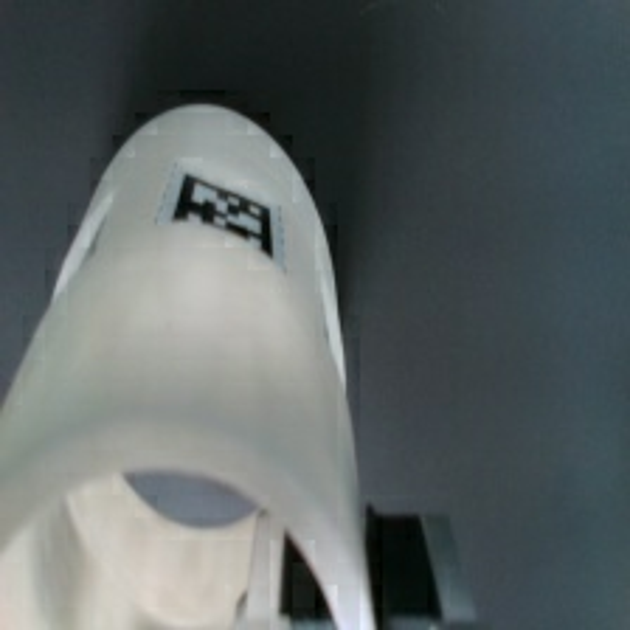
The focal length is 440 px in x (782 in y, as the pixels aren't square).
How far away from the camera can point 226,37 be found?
0.147m

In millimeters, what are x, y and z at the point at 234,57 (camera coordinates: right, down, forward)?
(-28, -47, 148)

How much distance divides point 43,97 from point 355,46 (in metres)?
0.106

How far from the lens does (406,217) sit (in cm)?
15.5

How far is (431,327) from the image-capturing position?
161mm

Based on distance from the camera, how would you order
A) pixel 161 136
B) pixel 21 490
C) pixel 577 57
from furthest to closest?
pixel 577 57 → pixel 161 136 → pixel 21 490

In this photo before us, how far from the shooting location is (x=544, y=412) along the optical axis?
0.166 meters

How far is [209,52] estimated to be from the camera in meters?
0.148

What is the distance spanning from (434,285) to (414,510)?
51 millimetres

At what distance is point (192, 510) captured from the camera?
0.155 metres

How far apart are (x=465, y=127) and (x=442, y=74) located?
1.3 centimetres

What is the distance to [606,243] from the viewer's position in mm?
155

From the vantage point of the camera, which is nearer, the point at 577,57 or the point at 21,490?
the point at 21,490

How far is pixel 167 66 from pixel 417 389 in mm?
109

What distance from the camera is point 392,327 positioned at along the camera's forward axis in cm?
16.1

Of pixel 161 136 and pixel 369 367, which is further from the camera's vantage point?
pixel 369 367

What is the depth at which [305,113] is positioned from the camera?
0.492 ft

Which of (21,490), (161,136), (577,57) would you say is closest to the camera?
(21,490)

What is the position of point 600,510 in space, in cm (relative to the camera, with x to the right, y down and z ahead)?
(10.8, 4.4, 17.2)

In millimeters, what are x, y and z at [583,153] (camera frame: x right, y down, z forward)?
(89, -30, 151)

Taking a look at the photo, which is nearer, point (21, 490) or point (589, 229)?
point (21, 490)
